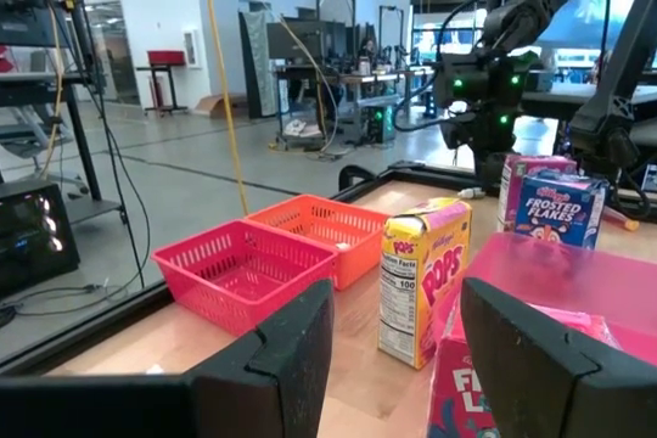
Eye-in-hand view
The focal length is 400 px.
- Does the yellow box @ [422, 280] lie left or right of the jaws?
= right
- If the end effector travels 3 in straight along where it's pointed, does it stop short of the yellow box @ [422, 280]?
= yes
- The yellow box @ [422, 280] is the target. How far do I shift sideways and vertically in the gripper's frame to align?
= right by 1.4 in; down by 3.3 in
